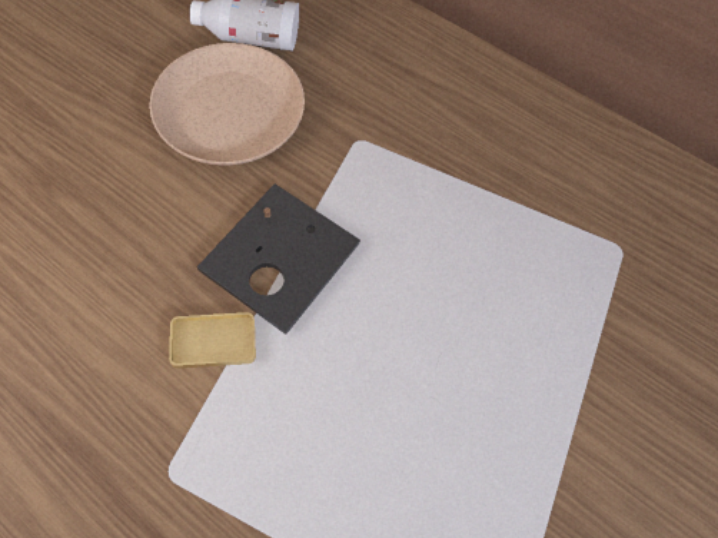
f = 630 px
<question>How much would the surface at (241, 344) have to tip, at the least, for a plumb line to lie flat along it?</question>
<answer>90°</answer>
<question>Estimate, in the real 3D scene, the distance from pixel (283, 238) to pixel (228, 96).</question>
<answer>22 cm</answer>
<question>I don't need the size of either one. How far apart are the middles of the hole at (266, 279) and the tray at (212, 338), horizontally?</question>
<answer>8 cm</answer>
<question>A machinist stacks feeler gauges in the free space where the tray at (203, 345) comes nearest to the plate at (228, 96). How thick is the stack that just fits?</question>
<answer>18 cm</answer>
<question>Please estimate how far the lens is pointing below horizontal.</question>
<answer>64°</answer>
